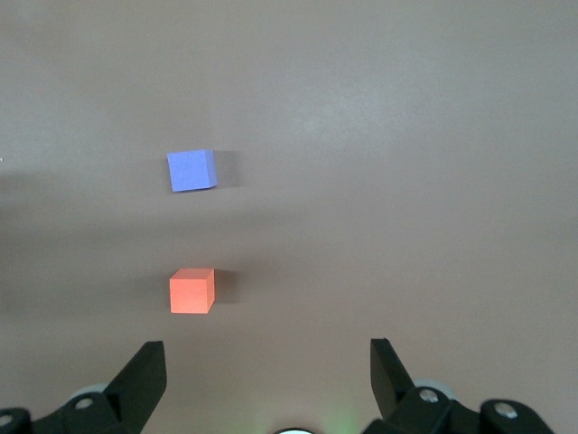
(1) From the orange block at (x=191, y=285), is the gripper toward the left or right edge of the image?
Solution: right
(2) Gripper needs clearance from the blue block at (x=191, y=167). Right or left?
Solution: right
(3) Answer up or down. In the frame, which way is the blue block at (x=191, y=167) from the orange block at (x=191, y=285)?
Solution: up
